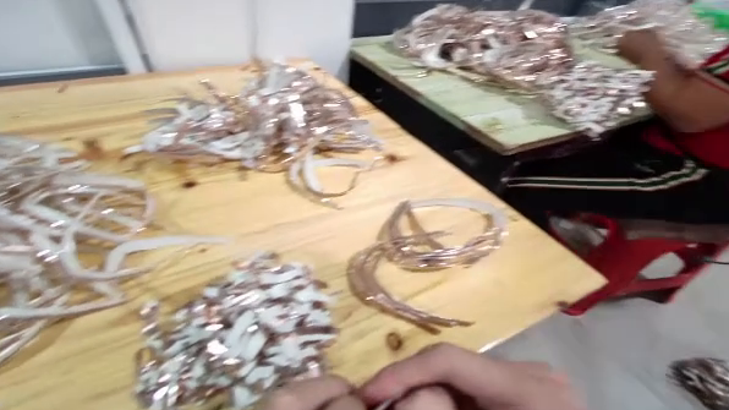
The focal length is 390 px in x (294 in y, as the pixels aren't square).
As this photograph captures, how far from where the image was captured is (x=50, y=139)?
0.525 metres

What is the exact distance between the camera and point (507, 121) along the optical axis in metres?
0.645

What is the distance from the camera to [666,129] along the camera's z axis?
0.696 metres

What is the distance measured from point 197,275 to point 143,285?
0.046m

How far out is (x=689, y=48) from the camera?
37.30 inches

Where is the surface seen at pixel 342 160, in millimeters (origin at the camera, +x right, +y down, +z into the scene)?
(-31, -88, 541)

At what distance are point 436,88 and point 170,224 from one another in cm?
56.9

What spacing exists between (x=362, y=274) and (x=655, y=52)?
0.857 m

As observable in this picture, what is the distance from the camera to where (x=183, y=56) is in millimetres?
722

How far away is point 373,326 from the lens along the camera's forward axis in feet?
1.220

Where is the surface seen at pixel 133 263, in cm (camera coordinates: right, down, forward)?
(-21.7, 6.9, 38.2)

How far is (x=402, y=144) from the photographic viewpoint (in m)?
0.585

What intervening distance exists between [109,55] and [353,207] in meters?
0.615

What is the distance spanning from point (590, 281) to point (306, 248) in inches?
11.54

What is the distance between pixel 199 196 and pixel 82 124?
0.288 metres

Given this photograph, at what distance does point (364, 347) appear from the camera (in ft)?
1.186

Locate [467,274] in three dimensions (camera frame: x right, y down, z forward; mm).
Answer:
(102, 87, 415)

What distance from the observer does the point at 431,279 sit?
16.19 inches
